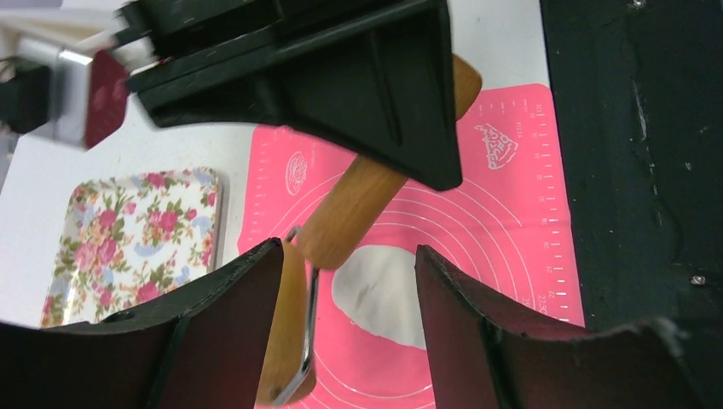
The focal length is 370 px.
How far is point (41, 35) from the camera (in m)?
0.13
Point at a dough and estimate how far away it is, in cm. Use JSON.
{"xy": [375, 297], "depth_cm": 32.0}
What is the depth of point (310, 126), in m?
0.13
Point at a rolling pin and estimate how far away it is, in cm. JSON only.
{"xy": [335, 229], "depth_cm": 17.4}
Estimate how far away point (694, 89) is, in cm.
29.1
